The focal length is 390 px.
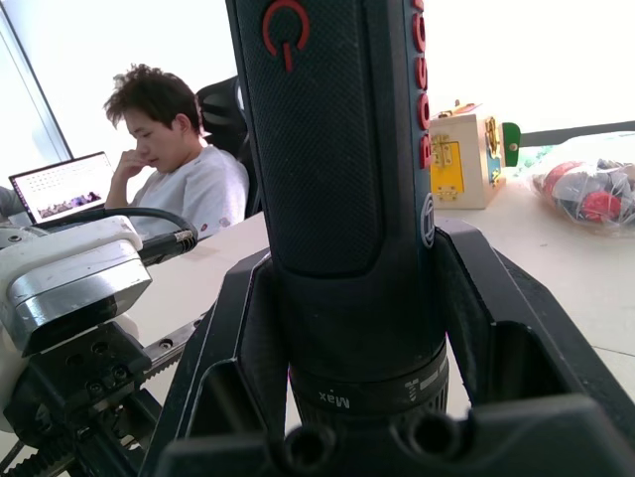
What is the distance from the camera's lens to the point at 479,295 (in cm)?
6.1

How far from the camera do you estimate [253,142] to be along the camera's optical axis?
0.074 m

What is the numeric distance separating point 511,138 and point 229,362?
64.0cm

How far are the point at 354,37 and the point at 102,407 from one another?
5.92 inches

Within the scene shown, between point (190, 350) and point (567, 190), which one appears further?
point (567, 190)

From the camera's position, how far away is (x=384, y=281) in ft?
0.236

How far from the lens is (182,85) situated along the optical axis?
104.9 cm

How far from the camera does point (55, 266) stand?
0.127 meters

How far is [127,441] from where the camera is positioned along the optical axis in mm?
148

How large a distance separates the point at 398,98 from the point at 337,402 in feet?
0.205

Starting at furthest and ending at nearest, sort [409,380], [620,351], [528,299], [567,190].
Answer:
1. [567,190]
2. [620,351]
3. [409,380]
4. [528,299]

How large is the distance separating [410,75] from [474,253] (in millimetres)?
34

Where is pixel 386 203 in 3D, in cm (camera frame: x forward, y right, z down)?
(6.8, 1.2, -0.6)

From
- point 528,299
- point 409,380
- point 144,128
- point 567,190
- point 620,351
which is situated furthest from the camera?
point 144,128

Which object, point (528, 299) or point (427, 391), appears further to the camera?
point (427, 391)

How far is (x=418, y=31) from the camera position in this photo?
6.7 cm

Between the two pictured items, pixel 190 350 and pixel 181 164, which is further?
pixel 181 164

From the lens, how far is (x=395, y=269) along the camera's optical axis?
72 millimetres

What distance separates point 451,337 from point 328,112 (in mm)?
49

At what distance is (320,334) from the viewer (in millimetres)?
78

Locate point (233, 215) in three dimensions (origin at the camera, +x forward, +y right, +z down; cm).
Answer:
(98.0, -21.6, -5.5)

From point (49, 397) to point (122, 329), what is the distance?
3.3cm

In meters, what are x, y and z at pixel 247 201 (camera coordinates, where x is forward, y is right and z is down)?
(1.057, -0.195, -0.097)
